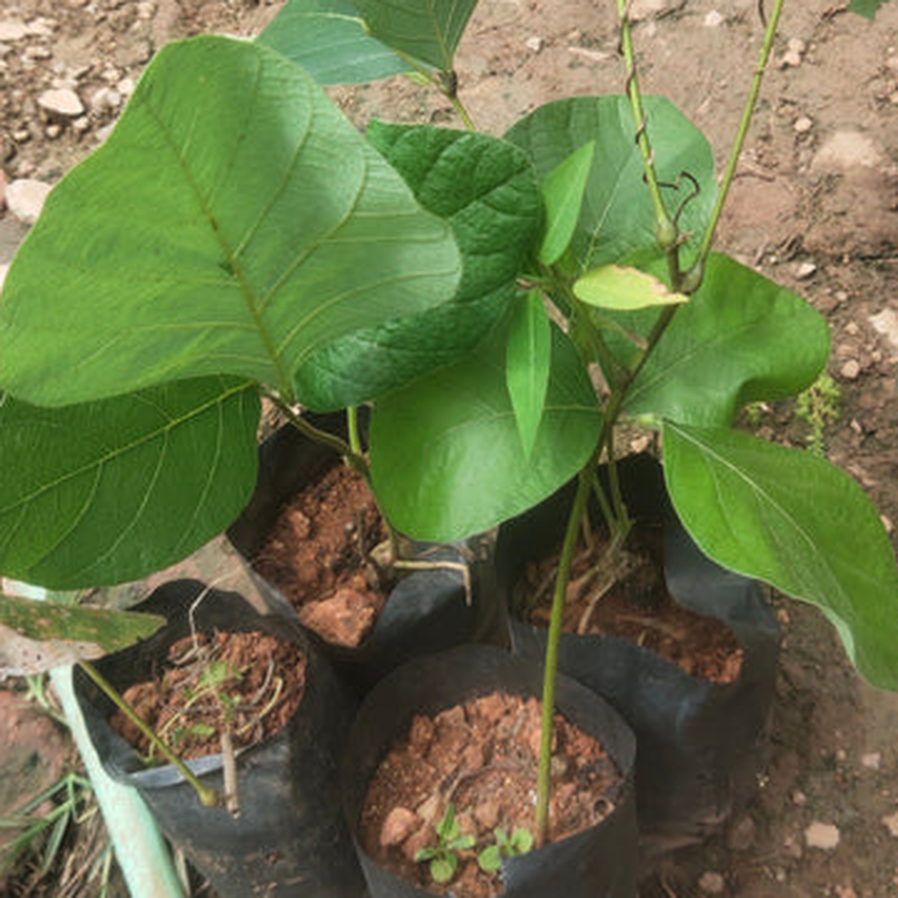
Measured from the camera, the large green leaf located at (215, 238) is 16.9 in away.
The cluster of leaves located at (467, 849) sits 24.3 in from the camera.
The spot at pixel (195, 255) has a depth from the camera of 17.0 in.
